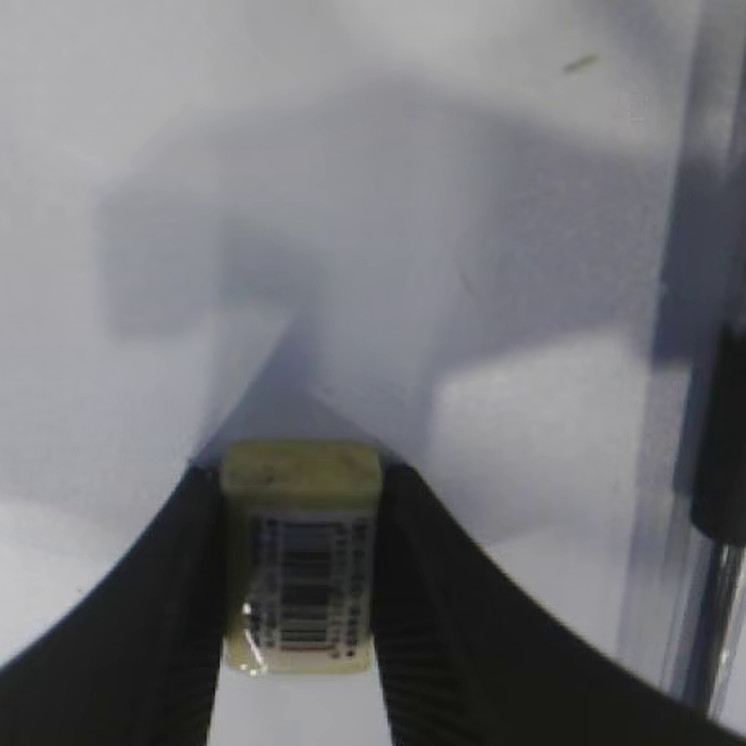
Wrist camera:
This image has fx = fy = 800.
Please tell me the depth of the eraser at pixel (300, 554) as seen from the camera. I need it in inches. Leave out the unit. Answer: 4
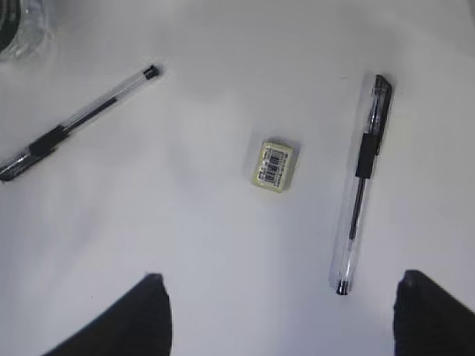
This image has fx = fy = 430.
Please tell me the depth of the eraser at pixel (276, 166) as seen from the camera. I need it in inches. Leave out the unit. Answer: 12
